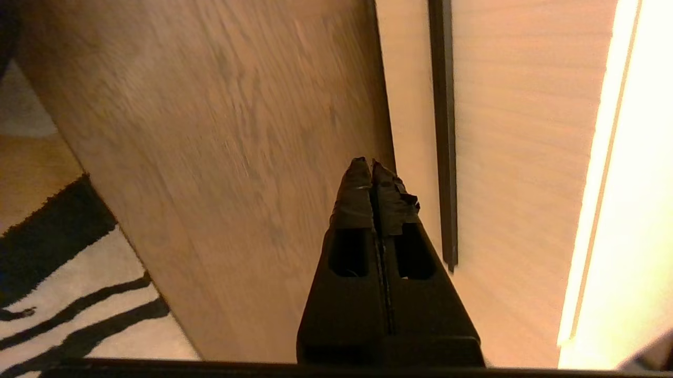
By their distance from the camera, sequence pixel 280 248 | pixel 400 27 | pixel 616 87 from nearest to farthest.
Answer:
pixel 616 87 < pixel 400 27 < pixel 280 248

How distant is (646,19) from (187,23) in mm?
503

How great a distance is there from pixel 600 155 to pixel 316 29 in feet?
1.464

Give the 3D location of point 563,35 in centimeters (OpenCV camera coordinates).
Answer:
(15.9, -11.0, 23.7)

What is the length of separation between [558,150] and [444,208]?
17.7 cm

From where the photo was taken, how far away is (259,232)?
0.640m

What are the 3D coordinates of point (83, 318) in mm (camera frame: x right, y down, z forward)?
(-427, 215, 564)

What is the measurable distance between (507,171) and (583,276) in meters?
0.119

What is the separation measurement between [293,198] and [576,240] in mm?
460

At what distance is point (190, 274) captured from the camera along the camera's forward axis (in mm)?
615

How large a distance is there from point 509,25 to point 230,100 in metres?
0.406

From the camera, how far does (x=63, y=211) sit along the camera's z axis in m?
0.498

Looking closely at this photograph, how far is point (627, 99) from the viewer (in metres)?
0.236

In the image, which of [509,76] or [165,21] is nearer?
[509,76]

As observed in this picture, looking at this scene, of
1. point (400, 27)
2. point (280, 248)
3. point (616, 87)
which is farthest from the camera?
point (280, 248)

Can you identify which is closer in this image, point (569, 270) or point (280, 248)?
point (569, 270)

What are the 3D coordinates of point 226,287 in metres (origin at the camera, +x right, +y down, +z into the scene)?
(-0.215, 0.187, 0.654)

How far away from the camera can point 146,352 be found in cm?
63.4

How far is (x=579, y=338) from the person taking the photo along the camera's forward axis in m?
0.355

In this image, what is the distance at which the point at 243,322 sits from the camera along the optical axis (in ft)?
2.296

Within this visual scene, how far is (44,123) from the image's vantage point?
45.4 centimetres

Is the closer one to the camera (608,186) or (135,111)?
(608,186)

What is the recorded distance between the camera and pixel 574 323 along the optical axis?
34.2 centimetres
